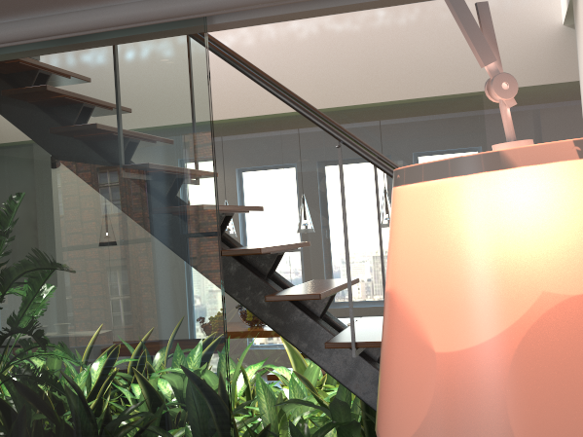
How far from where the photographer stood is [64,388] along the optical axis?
2.91 metres

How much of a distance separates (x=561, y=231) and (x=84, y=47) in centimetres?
247

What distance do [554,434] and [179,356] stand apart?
7.38 ft

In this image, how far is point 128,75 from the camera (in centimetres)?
285

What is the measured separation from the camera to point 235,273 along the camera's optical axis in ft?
10.8

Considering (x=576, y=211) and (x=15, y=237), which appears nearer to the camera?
(x=576, y=211)

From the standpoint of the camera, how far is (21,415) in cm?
295

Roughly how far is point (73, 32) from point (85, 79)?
162 mm

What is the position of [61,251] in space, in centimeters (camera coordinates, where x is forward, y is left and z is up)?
(291, 79, -11)

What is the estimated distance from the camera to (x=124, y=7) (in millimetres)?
2742

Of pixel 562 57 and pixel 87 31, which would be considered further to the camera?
pixel 562 57

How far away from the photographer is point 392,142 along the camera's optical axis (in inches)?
201

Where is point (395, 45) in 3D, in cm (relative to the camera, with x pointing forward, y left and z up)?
(496, -59, 99)

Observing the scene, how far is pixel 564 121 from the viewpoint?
916 centimetres

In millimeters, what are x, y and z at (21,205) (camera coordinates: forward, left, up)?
(2946, 938, 43)

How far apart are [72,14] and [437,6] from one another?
2666mm

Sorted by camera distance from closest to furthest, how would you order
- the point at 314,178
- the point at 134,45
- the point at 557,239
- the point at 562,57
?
the point at 557,239, the point at 134,45, the point at 562,57, the point at 314,178

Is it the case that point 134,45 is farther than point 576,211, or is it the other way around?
point 134,45

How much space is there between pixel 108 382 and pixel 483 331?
236 centimetres

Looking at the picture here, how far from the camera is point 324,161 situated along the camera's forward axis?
5.21 meters

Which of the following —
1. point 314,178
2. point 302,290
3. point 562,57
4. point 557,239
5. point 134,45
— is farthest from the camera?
point 314,178

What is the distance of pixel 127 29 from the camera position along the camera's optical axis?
2.85 metres

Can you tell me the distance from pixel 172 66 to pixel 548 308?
229cm
